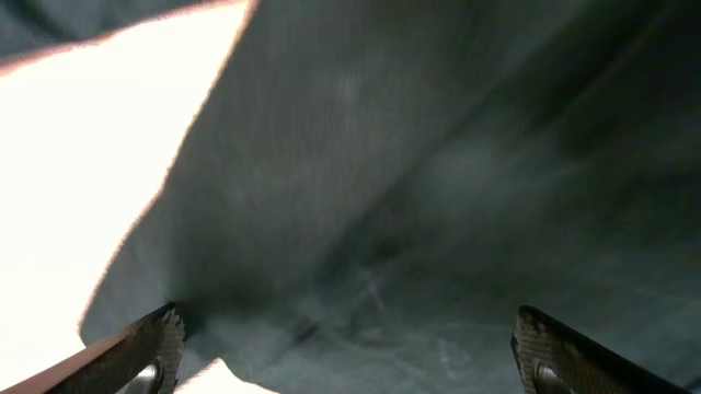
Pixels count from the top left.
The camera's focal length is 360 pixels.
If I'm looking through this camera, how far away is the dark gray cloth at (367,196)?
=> 12 cm
